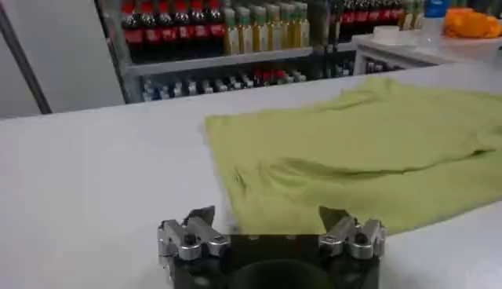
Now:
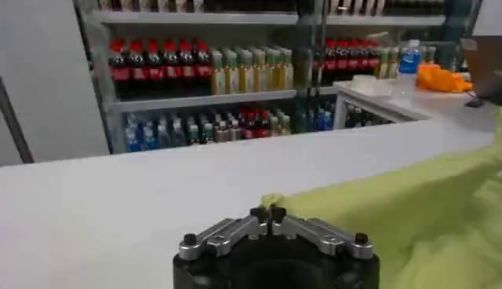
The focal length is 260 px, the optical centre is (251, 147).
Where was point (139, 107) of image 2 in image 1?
[154, 70]
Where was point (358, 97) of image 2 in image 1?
[379, 49]
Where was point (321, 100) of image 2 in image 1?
[339, 58]
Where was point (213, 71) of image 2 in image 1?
[226, 29]
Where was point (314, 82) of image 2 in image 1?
[332, 39]
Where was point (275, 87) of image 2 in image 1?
[291, 45]
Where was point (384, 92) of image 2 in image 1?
[408, 41]
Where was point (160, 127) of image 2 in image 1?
[176, 91]
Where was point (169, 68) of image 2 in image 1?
[181, 28]
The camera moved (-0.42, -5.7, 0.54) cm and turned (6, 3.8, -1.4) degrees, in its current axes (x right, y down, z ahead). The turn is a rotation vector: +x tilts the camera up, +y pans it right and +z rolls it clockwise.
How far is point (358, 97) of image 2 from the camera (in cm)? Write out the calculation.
In image 1: (379, 49)
Lens distortion: small
Corrected for the turn = (379, 49) rotated by (-6, -3.8, 1.4) degrees = (356, 84)
Shift in y = 84 − 97 = -13 px
Pixels from centre = 84 − 147 = -63 px
Depth = (focal length × move down − pixels from centre × move ahead) / shift = (260 × (-5.7) − (-63) × 0.54) / (-13) = (-1482 − (-34.02)) / (-13) = -1447.98 / (-13) = 111.4 cm
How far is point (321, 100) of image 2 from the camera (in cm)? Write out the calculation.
In image 1: (339, 58)
Lens distortion: small
Corrected for the turn = (339, 58) rotated by (-6, -3.8, 1.4) degrees = (320, 91)
Shift in y = 91 − 100 = -9 px, too small to triangulate
Depth by eye ≈ 157.9 cm
